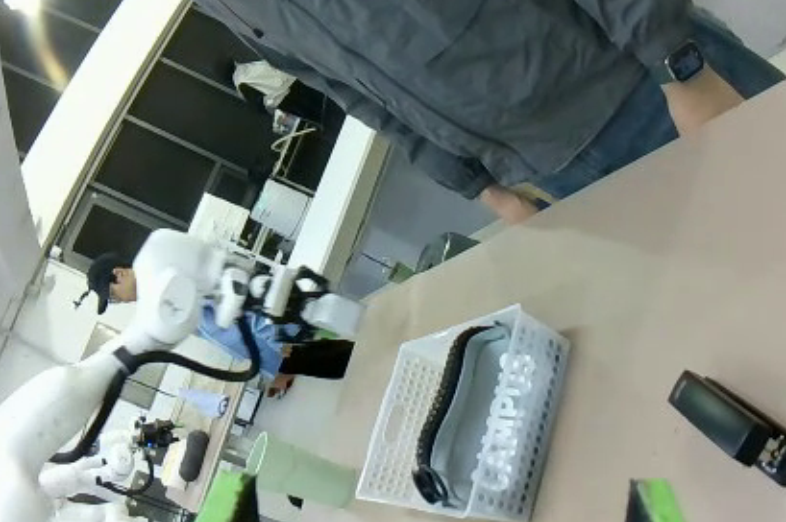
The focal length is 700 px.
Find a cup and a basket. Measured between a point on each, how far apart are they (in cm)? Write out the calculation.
Cup: at (289, 469), depth ≈ 99.5 cm
Basket: at (506, 474), depth ≈ 62.8 cm
Gap in the image plane ≈ 28.0 cm
Depth gap = 99.5 − 62.8 = 36.7 cm
Total distance = √(gap in the image plane² + depth gap²) = √(28.0² + 36.7²) = 46.2 cm
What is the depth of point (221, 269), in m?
1.080
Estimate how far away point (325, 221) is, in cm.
220.9
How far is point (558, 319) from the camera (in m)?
0.739
